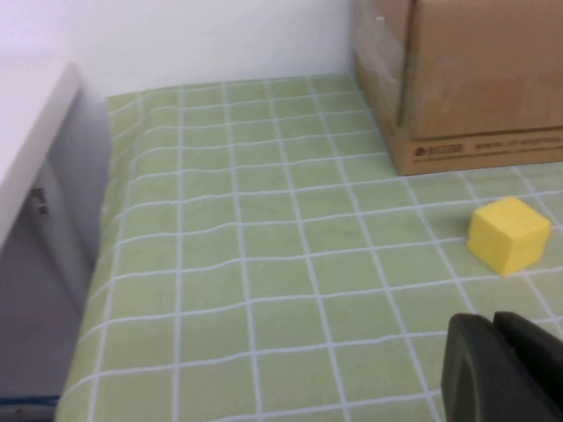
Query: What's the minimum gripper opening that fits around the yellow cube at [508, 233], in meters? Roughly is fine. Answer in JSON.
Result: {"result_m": 0.06}
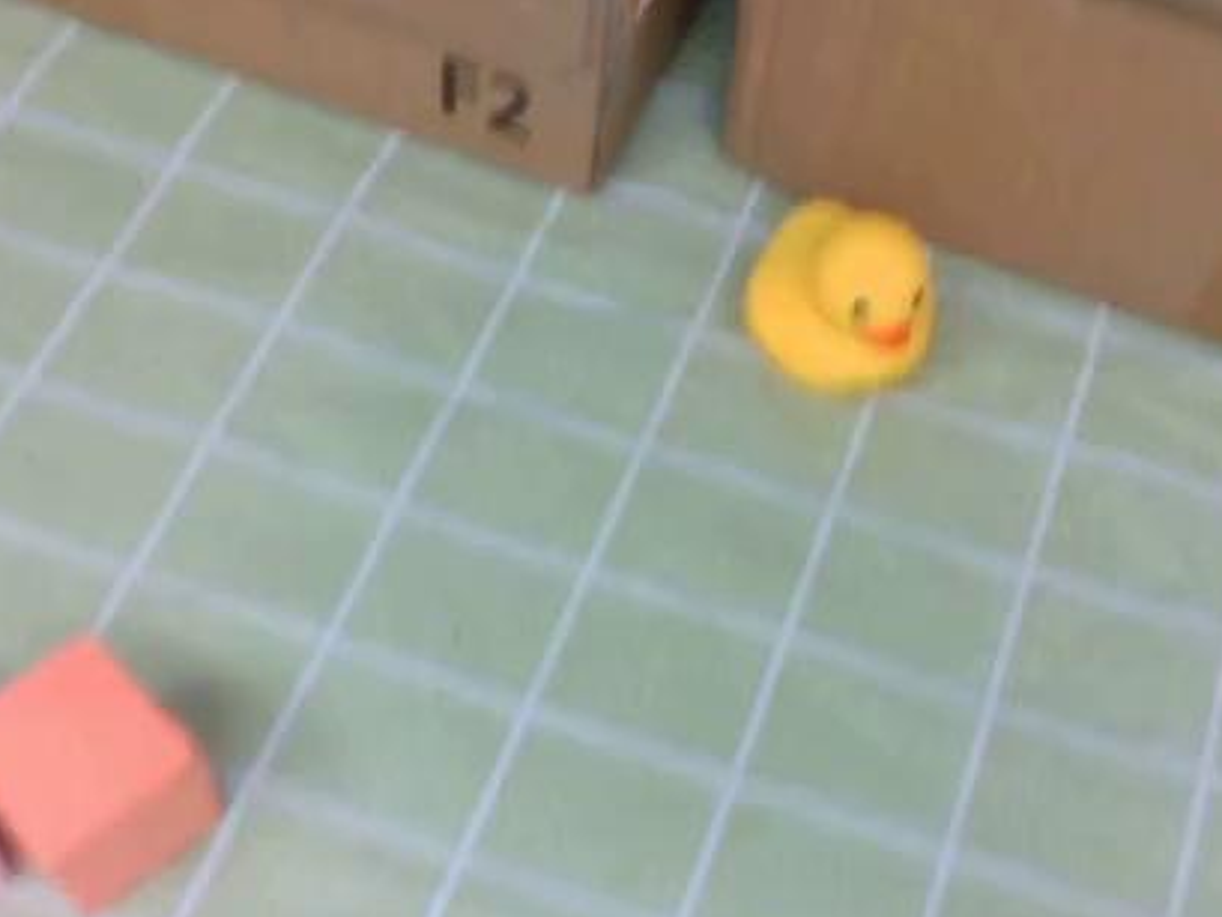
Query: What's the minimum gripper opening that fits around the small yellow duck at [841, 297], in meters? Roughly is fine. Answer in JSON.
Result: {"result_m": 0.05}
